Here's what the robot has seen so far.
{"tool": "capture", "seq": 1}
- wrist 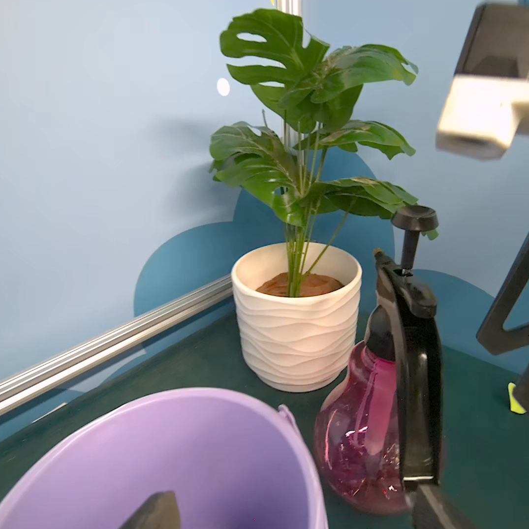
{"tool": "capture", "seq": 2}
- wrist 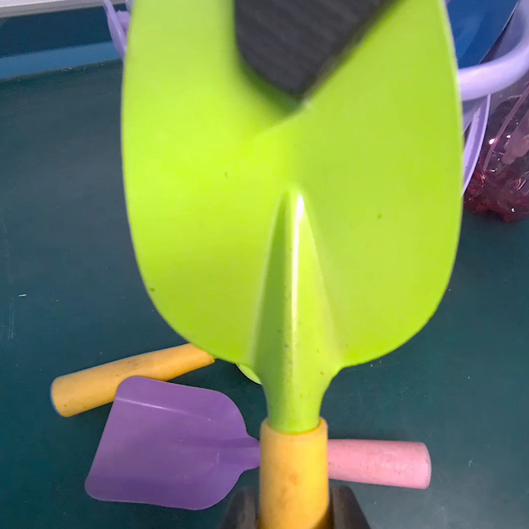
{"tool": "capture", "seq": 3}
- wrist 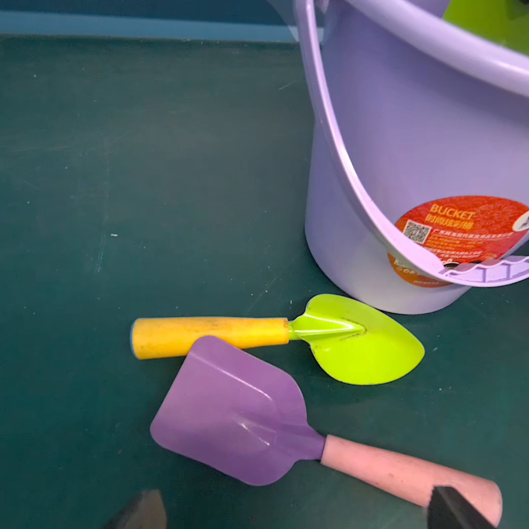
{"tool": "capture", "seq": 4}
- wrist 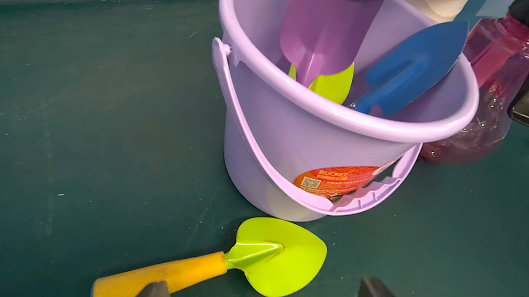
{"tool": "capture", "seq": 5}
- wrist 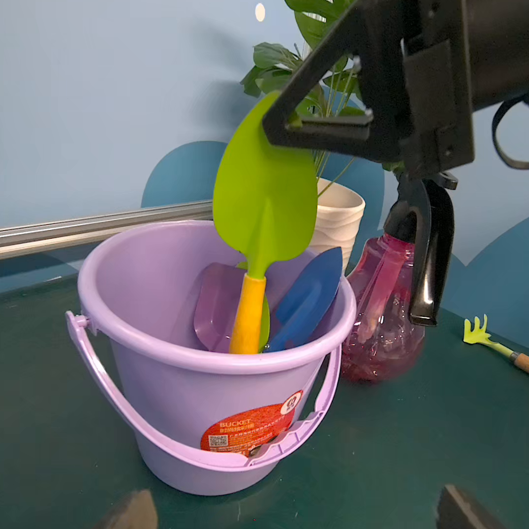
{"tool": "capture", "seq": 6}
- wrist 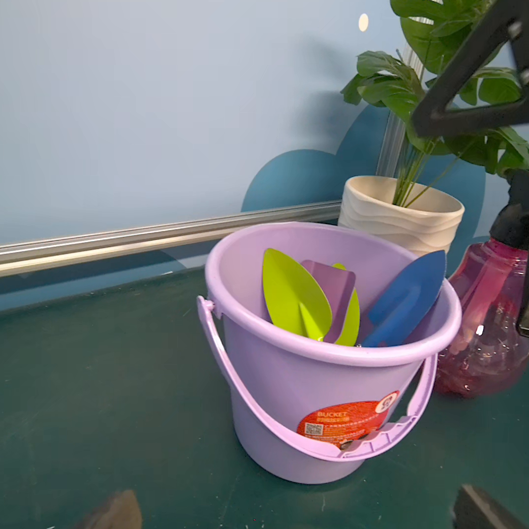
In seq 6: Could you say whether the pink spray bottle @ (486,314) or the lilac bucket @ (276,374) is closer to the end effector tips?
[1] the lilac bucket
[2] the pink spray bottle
1
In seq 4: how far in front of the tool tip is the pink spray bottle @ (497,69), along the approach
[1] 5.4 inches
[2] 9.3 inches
2
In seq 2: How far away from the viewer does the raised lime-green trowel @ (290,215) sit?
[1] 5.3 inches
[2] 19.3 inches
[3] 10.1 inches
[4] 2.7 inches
4
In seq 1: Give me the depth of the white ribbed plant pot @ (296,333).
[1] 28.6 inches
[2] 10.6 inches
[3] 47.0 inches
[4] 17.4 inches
4
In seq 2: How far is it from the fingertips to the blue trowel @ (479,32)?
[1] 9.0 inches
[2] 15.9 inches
1
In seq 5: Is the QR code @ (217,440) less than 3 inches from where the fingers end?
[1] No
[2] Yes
1
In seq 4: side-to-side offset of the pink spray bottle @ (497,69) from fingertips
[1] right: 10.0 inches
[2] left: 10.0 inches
1
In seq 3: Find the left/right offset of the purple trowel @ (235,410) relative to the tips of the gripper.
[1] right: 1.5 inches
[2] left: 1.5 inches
2
